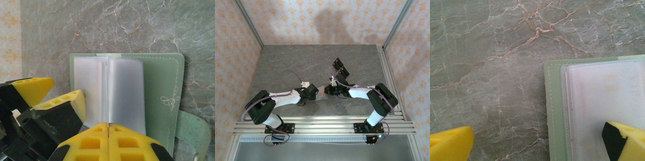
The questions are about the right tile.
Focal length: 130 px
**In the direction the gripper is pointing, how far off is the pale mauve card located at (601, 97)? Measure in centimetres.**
1.0 centimetres.

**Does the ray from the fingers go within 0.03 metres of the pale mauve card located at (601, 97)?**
No.

